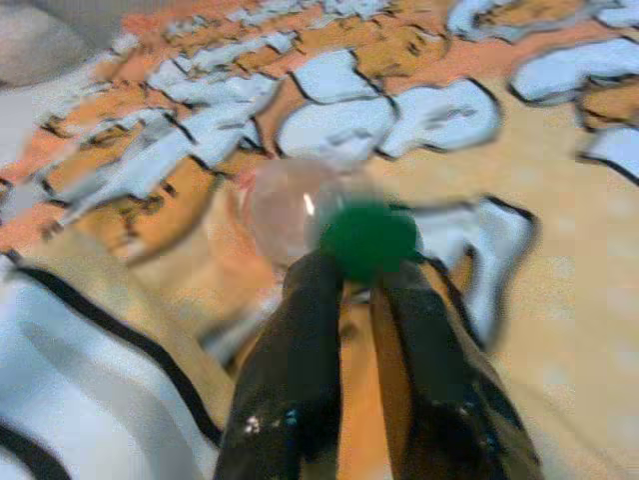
If I'm looking through this camera, how far away is the spot at (265, 97)?
about 42.4 cm

which one is more distant the spot at (461, 41) or the spot at (556, 50)
the spot at (461, 41)

Looking at this photo, what's the depth of the spot at (547, 62)?
about 35.7 cm

